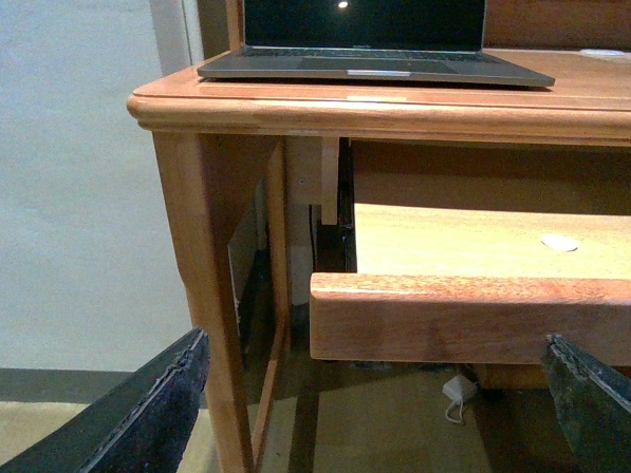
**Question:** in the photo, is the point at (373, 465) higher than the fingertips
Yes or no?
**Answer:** No

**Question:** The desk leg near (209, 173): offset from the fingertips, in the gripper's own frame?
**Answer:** Left by 11.4 cm, then down by 4.3 cm, then forward by 25.8 cm

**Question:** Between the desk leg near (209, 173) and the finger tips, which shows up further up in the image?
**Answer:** The desk leg near (209, 173)

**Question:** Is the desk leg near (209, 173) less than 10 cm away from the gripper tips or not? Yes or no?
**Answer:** No

